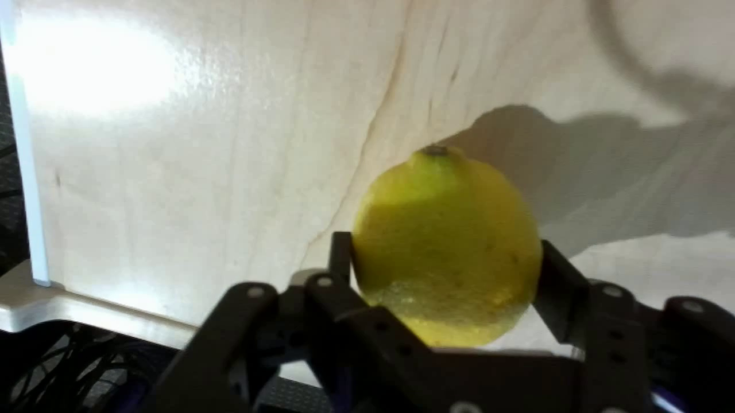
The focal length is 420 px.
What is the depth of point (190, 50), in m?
0.168
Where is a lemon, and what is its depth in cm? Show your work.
Location: (448, 244)
Opposite edges: (368, 190), (529, 304)
Size in pixels = sqrt((529 - 368)^2 + (304 - 190)^2) = 197 px
Physical size ≈ 6.6 cm
Distance from the camera = focal length * physical size / size in pixels = 420 * 6.6 / 197 = 14.1 cm
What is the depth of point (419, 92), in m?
0.168
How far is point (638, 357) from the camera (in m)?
0.089
